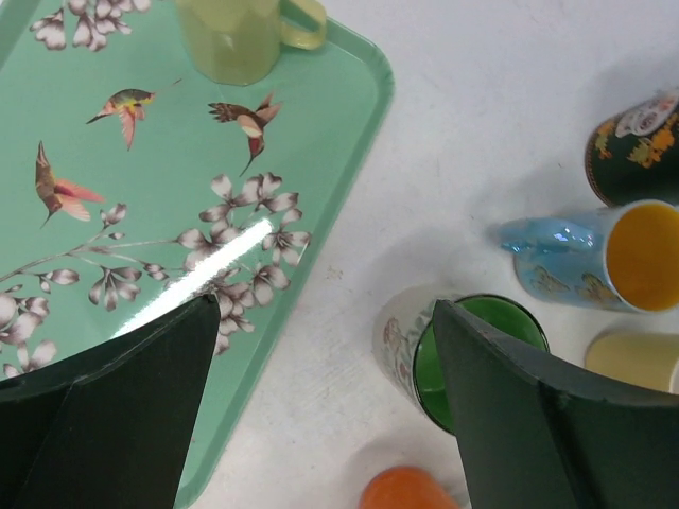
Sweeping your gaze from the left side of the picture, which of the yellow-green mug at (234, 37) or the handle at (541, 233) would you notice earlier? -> the yellow-green mug
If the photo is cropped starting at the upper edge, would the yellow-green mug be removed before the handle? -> yes
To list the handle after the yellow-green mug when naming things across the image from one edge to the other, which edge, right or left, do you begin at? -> left
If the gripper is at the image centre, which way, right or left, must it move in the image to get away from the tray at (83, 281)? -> right
